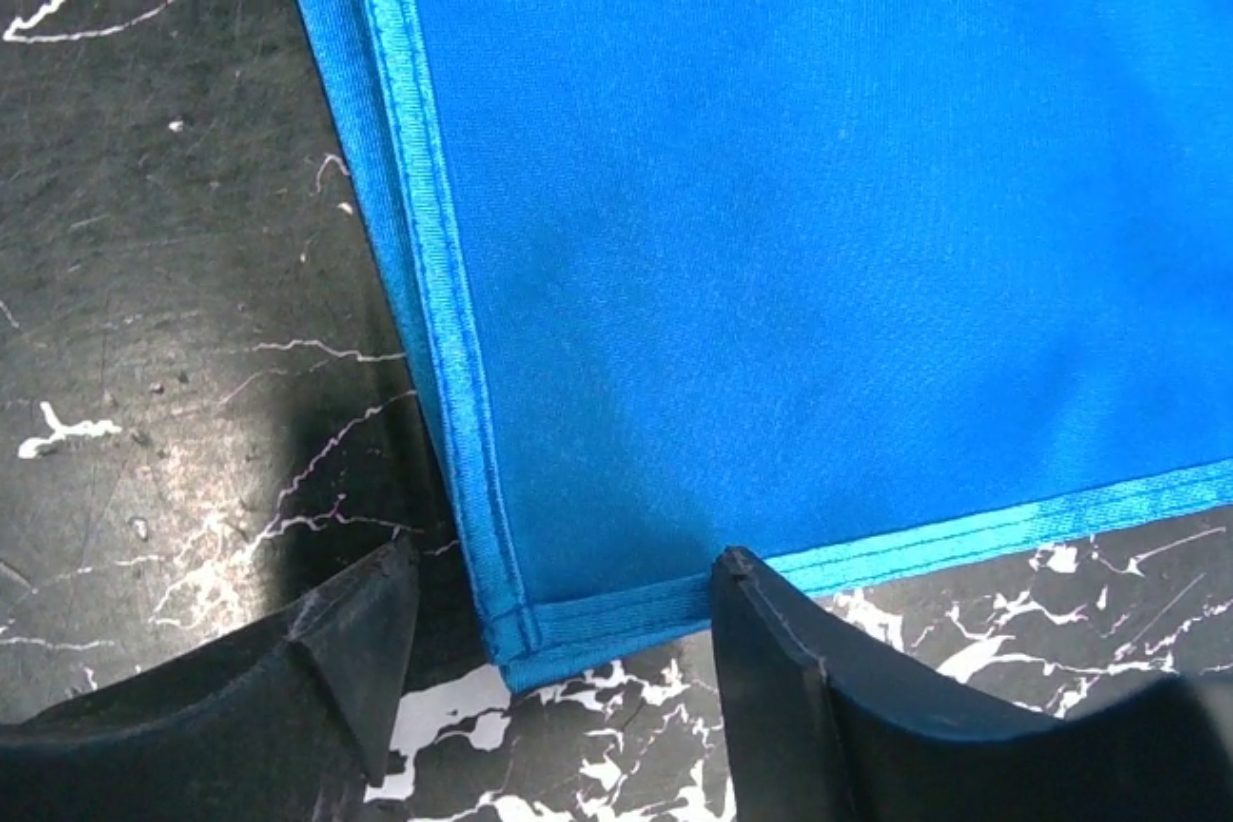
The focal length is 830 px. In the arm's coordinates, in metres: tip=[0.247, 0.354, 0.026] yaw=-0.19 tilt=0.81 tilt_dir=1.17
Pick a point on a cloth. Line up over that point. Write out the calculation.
Cloth: at (887, 284)
Where the gripper would land: (556, 562)
Error right in the image ≈ 0.066 m
Error up in the image ≈ 0.051 m
Image right, in the arm's axes = (cos(yaw), sin(yaw)) = (cos(-0.19), sin(-0.19)) = (0.982, -0.189)
Image up, in the arm's axes = (-sin(yaw), cos(yaw)) = (0.189, 0.982)
Move = error right × image right + error up × image up = 0.066 × (0.982, -0.189) + 0.051 × (0.189, 0.982) = (0.074, 0.038) m
Goal = tip + move = (0.247, 0.354) + (0.074, 0.038) = (0.321, 0.392) m
Distance to move = √(0.074² + 0.038²) = 0.083 m
Already lined up (within 0.02 m)? 0.083 ≥ 0.02, so no
